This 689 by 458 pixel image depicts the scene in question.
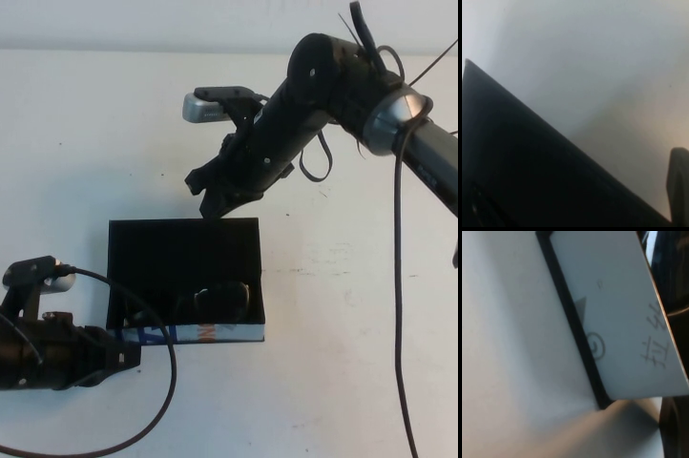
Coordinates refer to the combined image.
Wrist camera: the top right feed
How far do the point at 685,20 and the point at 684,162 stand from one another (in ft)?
0.437

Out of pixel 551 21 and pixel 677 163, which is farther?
pixel 551 21

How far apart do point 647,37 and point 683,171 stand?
136 millimetres

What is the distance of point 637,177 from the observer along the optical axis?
206 millimetres

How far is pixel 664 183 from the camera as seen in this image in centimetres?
19.8

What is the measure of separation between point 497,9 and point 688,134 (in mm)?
185

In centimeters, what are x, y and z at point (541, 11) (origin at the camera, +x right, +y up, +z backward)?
(-2.7, 8.2, -23.5)

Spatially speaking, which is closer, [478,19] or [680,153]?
[680,153]

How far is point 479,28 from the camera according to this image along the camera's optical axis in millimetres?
257

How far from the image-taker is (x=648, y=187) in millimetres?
202

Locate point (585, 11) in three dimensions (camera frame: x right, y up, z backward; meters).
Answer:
(0.008, 0.079, -0.223)

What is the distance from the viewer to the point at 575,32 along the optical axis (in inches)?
8.82

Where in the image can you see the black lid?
[517, 170]

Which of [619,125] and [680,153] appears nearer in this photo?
[680,153]

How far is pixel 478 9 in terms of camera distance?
25.6cm

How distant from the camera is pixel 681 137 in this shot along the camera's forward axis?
0.641 feet

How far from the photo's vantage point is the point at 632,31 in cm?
21.1
